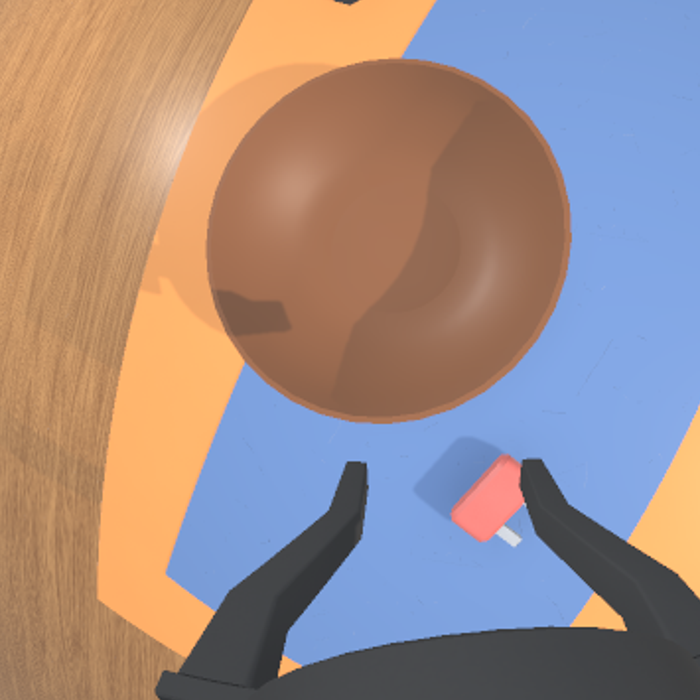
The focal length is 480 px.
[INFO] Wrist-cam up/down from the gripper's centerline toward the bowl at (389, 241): Up
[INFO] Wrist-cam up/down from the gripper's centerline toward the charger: Down
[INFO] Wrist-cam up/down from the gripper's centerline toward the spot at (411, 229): Up
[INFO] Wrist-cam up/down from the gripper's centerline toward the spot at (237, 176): Up
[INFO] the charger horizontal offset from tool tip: Right by 1.2in
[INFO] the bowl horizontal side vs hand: Left
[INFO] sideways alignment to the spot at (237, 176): Left by 4.0in
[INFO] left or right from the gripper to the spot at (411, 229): Left
